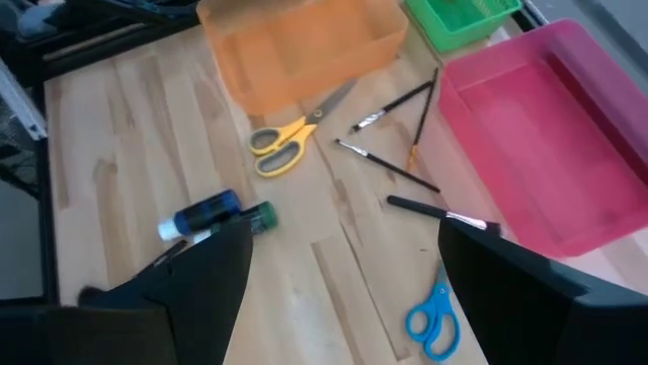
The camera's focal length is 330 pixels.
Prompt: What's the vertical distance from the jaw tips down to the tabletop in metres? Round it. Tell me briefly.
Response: The drop is 0.30 meters.

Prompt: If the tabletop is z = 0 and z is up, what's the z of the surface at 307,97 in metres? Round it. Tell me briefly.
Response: Its height is 0.00 meters.

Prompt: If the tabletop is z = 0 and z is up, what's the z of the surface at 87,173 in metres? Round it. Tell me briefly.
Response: Its height is 0.00 meters.

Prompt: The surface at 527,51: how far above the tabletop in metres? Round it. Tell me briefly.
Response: It's 0.03 meters up.

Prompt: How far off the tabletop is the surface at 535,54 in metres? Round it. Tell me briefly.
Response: Its height is 0.02 meters.

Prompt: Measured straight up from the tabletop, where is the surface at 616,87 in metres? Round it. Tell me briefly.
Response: Its height is 0.05 meters.

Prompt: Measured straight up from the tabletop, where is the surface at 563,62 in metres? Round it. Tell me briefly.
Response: Its height is 0.02 meters.

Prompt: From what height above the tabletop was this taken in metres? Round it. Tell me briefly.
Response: It's 0.41 meters up.

